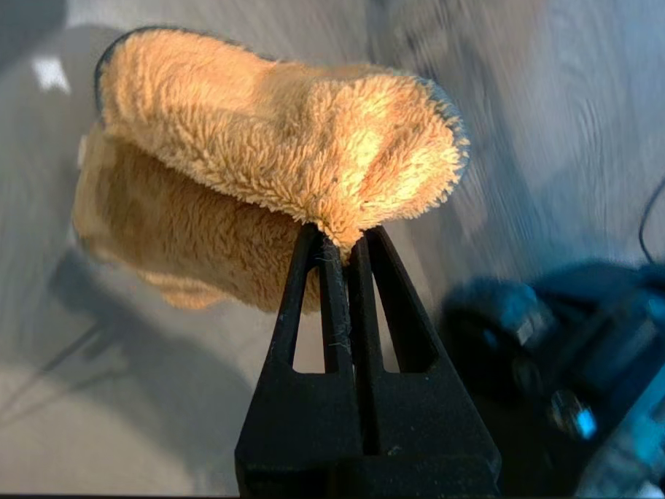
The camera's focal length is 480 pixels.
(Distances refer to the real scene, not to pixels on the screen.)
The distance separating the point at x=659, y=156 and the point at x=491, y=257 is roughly 16.8 inches.
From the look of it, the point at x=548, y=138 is 25.6 inches from the camera.
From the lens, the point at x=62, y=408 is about 14.5 inches away.
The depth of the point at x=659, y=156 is 33.2 inches.
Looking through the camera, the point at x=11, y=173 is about 12.0 inches away.
